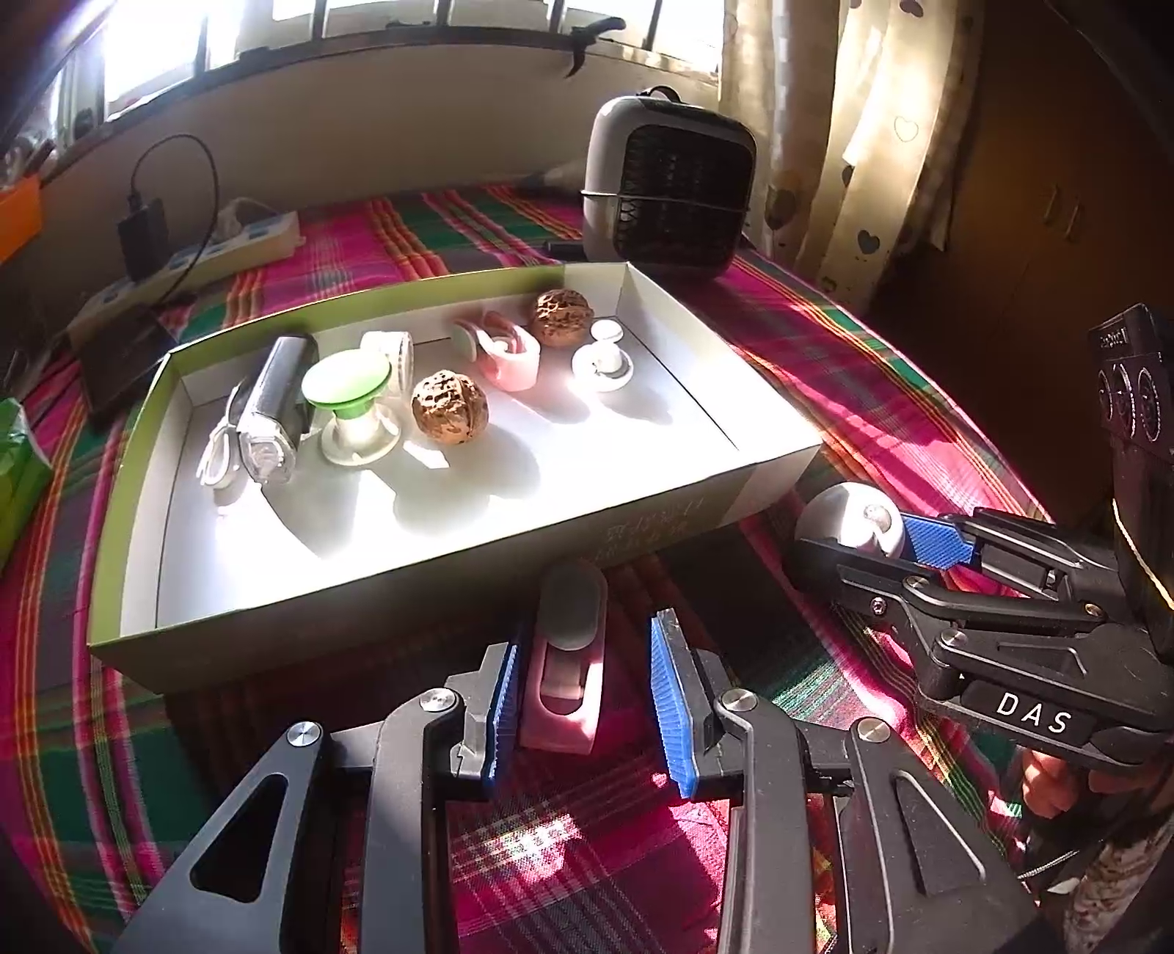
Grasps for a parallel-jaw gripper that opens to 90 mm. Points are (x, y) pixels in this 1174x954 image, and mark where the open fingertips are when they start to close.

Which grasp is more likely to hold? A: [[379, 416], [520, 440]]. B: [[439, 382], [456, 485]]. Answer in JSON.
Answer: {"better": "B", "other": "blocked"}

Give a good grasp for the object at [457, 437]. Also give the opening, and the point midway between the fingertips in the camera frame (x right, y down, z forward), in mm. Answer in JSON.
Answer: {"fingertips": [[431, 475], [493, 395]], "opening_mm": 48, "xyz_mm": [-46, -25, 164]}

